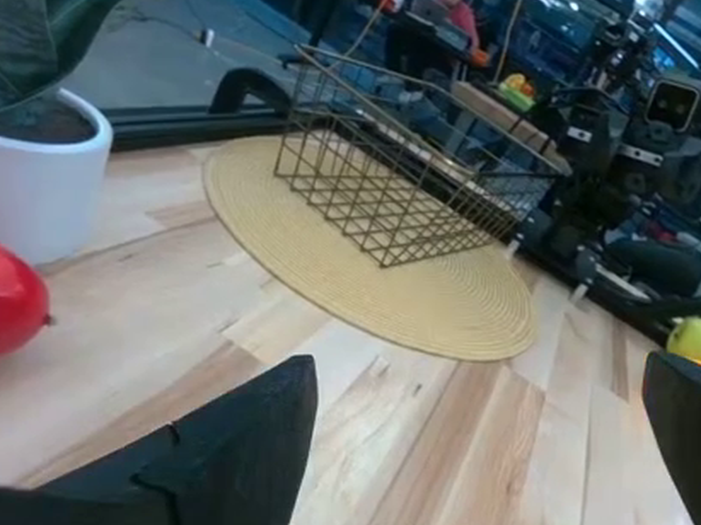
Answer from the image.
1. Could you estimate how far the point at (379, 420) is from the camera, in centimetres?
~34.5 cm
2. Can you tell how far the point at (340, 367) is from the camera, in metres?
~0.371 m
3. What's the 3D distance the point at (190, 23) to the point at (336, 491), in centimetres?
~481.1 cm
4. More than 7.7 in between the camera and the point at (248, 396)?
no
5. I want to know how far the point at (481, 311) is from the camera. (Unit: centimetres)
~53.4 cm
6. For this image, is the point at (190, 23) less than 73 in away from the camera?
no
